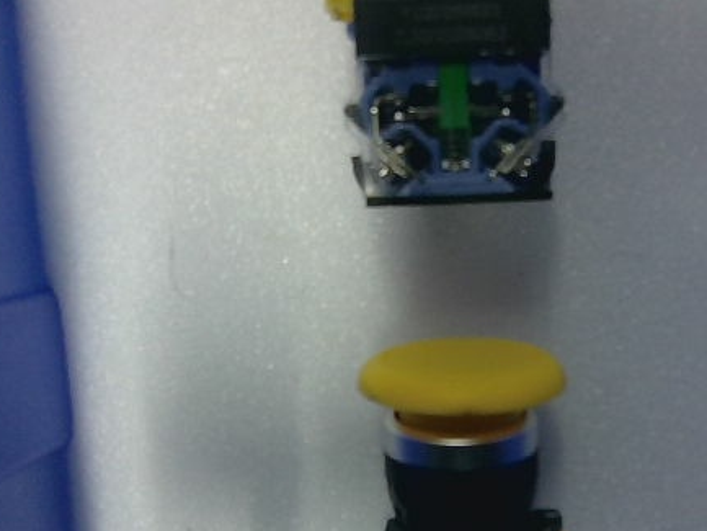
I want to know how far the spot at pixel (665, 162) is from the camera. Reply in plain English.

15.3 centimeters from the camera.

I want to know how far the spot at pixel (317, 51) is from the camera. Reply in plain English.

15.9 centimeters from the camera.

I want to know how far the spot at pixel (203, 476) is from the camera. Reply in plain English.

16.7 centimeters from the camera.

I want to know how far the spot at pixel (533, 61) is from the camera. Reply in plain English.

12.7 centimeters from the camera.

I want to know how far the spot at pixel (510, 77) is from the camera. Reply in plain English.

12.7 centimeters from the camera.

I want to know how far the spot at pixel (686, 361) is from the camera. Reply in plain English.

15.5 centimeters from the camera.

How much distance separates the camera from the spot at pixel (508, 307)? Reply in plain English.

That's 15.9 centimeters.

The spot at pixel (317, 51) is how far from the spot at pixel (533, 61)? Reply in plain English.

They're about 5.0 centimeters apart.

